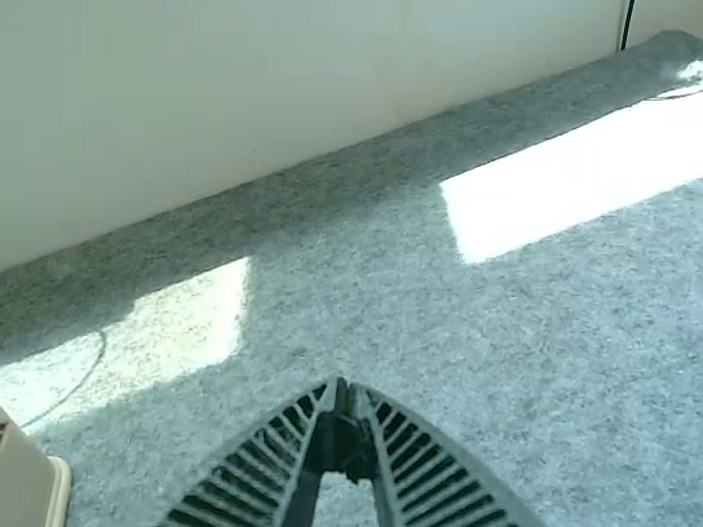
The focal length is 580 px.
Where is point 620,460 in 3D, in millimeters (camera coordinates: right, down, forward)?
(102, 74, 212)

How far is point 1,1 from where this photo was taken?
361 mm

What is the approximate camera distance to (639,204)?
335 millimetres

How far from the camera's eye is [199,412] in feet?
0.928

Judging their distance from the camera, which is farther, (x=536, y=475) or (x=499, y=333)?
(x=499, y=333)

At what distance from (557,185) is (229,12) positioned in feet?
0.811

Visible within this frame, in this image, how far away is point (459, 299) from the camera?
1.004 ft

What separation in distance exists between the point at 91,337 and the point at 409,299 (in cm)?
18.9

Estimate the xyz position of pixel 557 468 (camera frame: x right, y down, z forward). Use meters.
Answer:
(0.079, 0.078, 0.216)

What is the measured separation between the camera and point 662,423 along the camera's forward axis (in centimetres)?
22.1

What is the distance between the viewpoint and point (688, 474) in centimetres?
20.2

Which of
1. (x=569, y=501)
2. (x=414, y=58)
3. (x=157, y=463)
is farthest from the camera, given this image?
(x=414, y=58)

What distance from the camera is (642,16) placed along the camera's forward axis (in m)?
0.517

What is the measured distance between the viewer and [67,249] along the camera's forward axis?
0.448 meters

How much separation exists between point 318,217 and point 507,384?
7.74 inches

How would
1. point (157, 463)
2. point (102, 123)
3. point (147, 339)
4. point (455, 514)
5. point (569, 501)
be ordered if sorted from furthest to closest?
point (102, 123) > point (147, 339) > point (157, 463) > point (569, 501) > point (455, 514)

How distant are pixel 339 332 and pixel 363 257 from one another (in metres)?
0.066

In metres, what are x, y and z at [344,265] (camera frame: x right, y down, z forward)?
(-0.004, 0.001, 0.354)

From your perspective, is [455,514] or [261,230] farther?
[261,230]

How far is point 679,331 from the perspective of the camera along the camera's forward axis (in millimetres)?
254

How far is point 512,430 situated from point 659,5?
46.4 centimetres

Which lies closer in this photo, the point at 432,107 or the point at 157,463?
the point at 157,463

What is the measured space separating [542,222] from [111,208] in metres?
0.310
